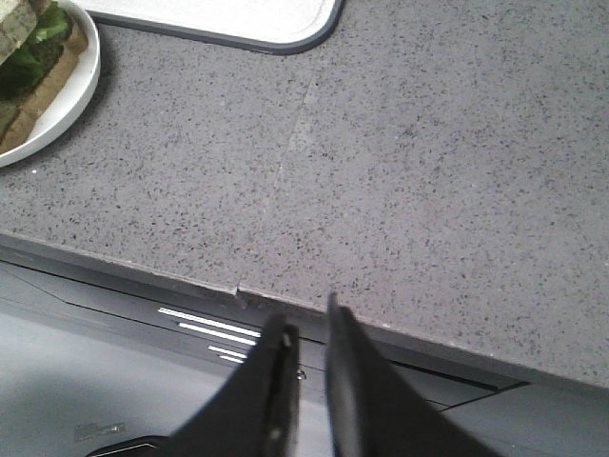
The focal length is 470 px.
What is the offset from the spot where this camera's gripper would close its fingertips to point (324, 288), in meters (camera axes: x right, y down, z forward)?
(0.011, 0.013, 0.180)

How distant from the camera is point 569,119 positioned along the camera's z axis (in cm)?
34.0

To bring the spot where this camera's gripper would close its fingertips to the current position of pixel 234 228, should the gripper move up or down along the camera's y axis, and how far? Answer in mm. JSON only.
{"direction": "up", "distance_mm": 24}

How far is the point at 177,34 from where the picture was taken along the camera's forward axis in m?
0.398

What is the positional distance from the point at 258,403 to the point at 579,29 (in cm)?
41.9

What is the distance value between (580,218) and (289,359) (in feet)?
0.903

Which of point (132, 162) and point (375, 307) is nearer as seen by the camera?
point (375, 307)

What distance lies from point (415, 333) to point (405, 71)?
8.02 inches

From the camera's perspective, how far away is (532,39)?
14.76 inches

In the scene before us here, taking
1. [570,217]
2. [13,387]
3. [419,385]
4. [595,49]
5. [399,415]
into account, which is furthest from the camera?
[13,387]

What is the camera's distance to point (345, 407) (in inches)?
3.71

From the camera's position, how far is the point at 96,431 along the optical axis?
1085mm

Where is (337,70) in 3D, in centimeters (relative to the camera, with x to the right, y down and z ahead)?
(2.9, -11.6, 37.3)

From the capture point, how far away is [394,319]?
0.936 feet

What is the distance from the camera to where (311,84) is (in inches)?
14.53

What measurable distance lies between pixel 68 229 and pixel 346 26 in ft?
0.883

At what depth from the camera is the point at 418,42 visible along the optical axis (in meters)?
0.381

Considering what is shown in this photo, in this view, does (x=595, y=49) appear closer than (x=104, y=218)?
No

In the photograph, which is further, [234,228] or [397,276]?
[234,228]

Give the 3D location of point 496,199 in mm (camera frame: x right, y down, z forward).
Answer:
(130, -12, 316)

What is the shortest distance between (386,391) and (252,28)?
36.8 cm

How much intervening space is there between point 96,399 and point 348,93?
1.050 m

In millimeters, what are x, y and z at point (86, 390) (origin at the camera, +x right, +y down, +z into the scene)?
(-510, 410, 1120)

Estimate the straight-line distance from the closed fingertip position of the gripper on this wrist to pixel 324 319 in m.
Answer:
0.183

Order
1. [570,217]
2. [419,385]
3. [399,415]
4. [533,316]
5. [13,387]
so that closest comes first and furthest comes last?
[399,415], [533,316], [570,217], [419,385], [13,387]

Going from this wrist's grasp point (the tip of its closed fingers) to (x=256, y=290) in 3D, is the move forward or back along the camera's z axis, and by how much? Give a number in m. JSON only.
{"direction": "forward", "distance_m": 0.182}

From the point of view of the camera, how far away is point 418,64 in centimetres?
37.1
